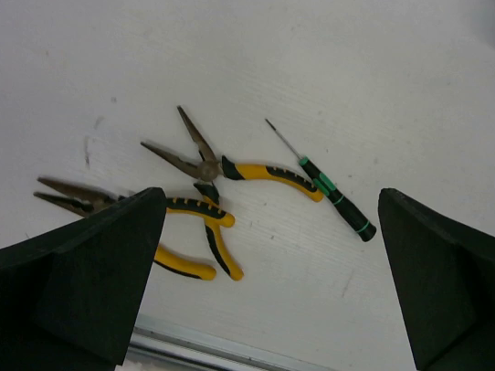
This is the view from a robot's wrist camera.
Which side of the pliers at column 195, row 209 do I put my fingers on to slide it farther from the gripper, right or left, in the camera view?

right

Would a rightward swipe starting at the screwdriver at column 332, row 193, as seen by the camera, head toward the pliers at column 195, row 209?

no

